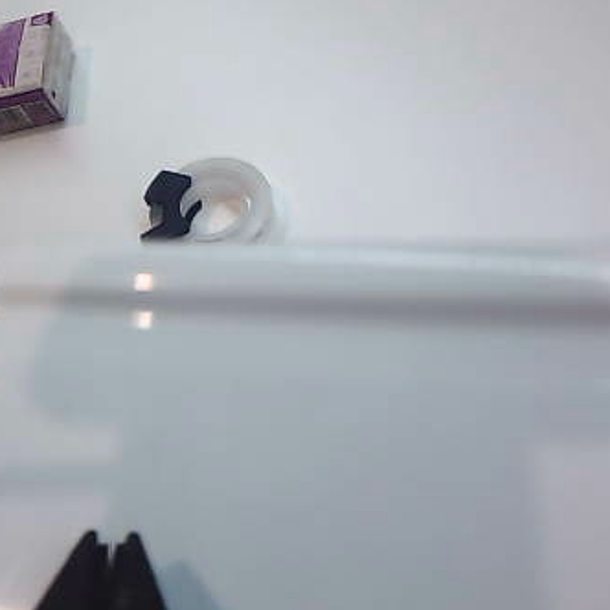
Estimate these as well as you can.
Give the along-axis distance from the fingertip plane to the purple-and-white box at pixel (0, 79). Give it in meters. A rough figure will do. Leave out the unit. 0.31
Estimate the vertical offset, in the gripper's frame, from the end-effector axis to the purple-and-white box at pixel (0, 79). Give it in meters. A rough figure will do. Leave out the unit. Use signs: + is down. 0.06
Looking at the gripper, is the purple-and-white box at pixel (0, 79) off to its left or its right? left
